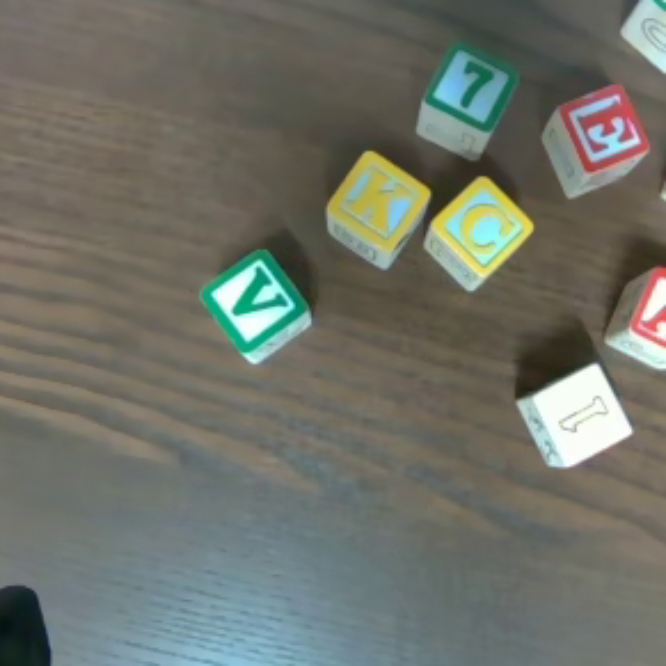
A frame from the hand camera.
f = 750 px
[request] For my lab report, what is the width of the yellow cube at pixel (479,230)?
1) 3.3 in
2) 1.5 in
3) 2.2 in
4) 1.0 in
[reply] 2)
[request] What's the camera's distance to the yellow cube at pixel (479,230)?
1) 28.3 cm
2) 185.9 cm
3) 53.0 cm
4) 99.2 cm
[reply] 1)
